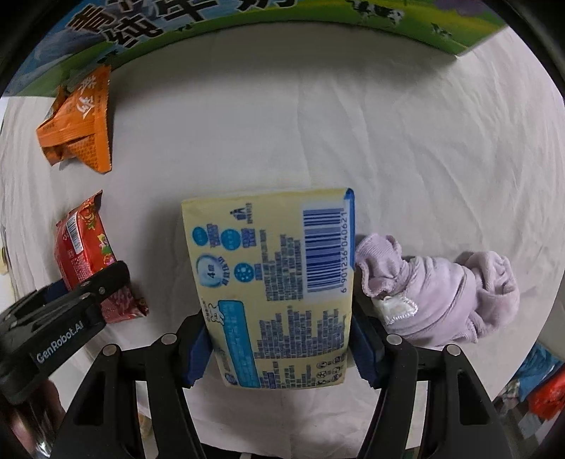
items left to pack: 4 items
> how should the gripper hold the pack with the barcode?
gently by its sides, without squashing it
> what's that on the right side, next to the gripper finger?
it's a bunched-up light purple cloth with a small white tag.
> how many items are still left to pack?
there are 4 items left to pack.
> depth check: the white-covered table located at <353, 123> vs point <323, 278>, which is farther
the white-covered table located at <353, 123>
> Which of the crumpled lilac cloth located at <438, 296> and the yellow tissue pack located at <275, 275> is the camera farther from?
the crumpled lilac cloth
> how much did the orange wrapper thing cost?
can't tell from the photo
